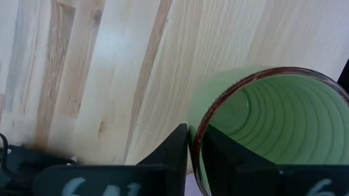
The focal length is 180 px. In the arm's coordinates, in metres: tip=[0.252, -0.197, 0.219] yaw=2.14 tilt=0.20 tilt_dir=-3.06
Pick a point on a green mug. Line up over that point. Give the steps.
Green mug: pixel (273, 125)
Going straight down, the gripper lands at: (172, 92)
Gap right in the picture ≈ 0.071 m
Gap up in the picture ≈ -0.008 m
Picture right, in the arm's axes = (cos(yaw), sin(yaw)) = (cos(2.14), sin(2.14)) = (-0.539, 0.842)
Picture up, in the arm's axes = (-sin(yaw), cos(yaw)) = (-0.842, -0.539)
Move = gap right × picture right + gap up × picture up = 0.071 × (-0.539, 0.842) + (-0.008) × (-0.842, -0.539) = (-0.032, 0.064) m
New position = tip + move = (0.252, -0.197) + (-0.032, 0.064) = (0.220, -0.133) m
Distance to move = √((-0.032)² + 0.064²) = 0.072 m
Lined up to begin with (within 0.02 m)? 0.072 ≥ 0.02, so no
